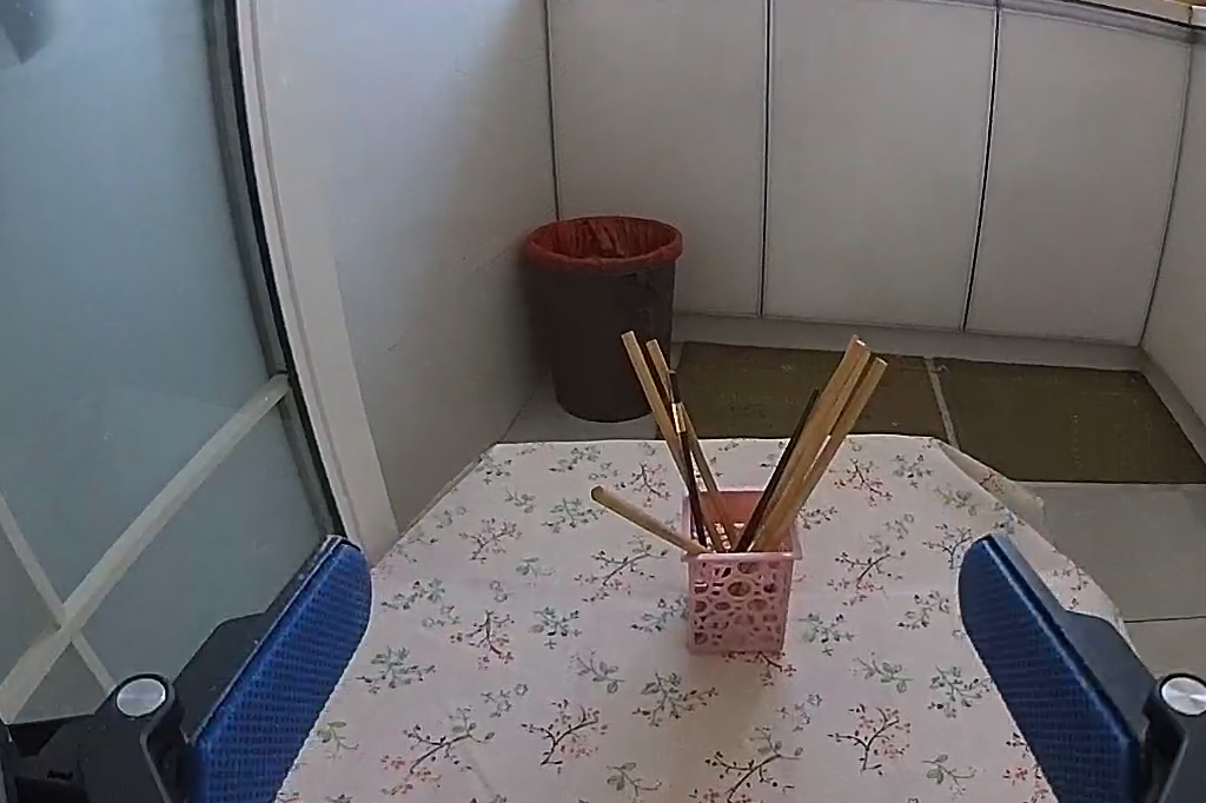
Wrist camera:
- With respect to the red-lined trash bin at <600, 272>, does the pink lattice holder at <737, 591> appear down or up in the frame?
= down
- Does moving the pink lattice holder at <737, 591> to where the red-lined trash bin at <600, 272> is mean moving it farther from the camera or closer to the camera?
= farther
- Would the robot find the red-lined trash bin at <600, 272> narrow enough for its fingers, which open to 50cm?
= Yes
